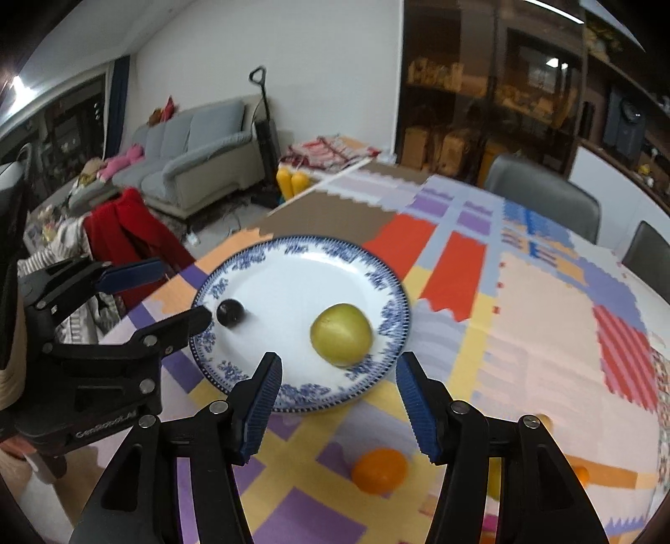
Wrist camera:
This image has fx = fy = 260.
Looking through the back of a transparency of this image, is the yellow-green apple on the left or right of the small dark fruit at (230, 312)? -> left
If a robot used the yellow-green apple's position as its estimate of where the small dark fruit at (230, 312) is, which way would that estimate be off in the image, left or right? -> right
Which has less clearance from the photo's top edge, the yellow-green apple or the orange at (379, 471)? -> the yellow-green apple
